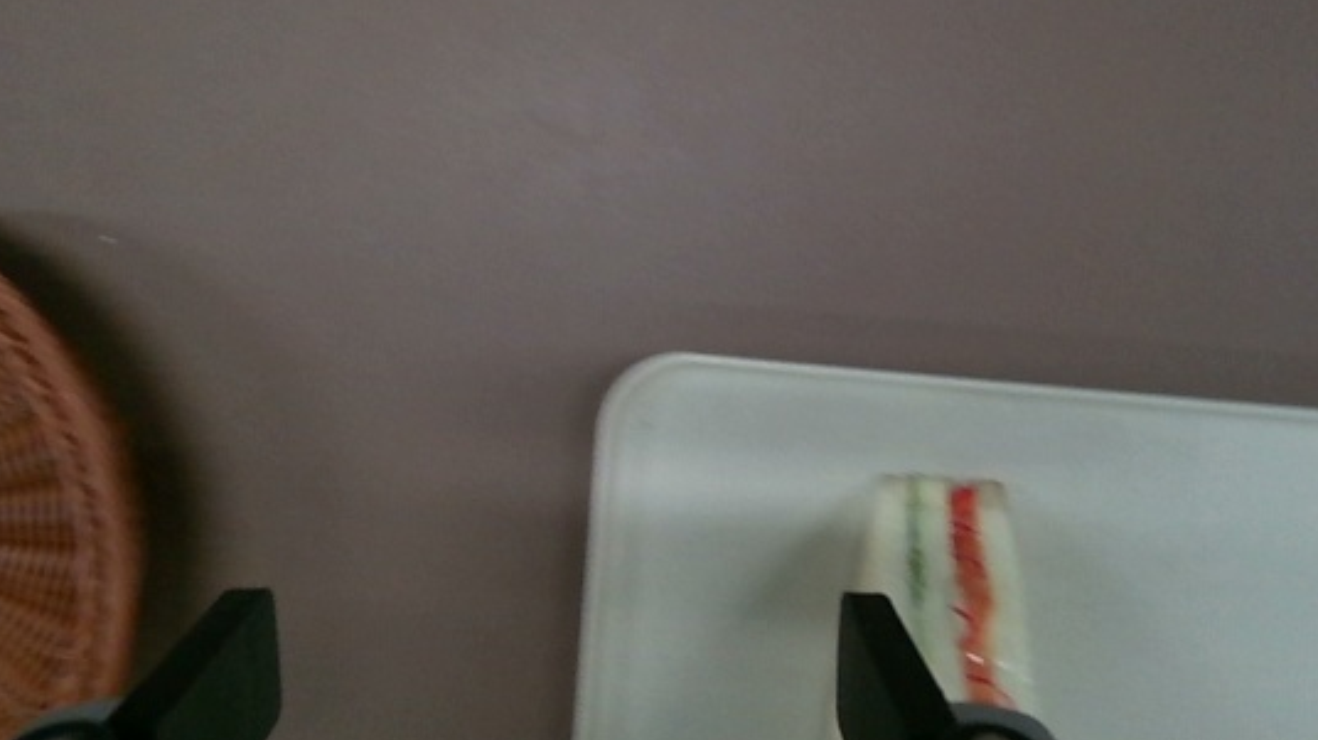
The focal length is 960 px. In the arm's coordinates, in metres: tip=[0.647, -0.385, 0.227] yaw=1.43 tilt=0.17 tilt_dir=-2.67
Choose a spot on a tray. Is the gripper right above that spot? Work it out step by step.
Tray: at (1220, 608)
Going straight down, the gripper lands at: (657, 412)
Offset right in the image ≈ 0.219 m
Offset up in the image ≈ -0.076 m
Image right, in the arm's axes = (cos(yaw), sin(yaw)) = (cos(1.43), sin(1.43)) = (0.140, 0.990)
Image up, in the arm's axes = (-sin(yaw), cos(yaw)) = (-0.990, 0.140)
Move = offset right × image right + offset up × image up = 0.219 × (0.140, 0.990) + (-0.076) × (-0.990, 0.140) = (0.106, 0.206) m
Goal = tip + move = (0.647, -0.385) + (0.106, 0.206) = (0.753, -0.179) m
Distance to move = √(0.106² + 0.206²) = 0.232 m
Lined up (within 0.02 m)? 0.232 ≥ 0.02, so no
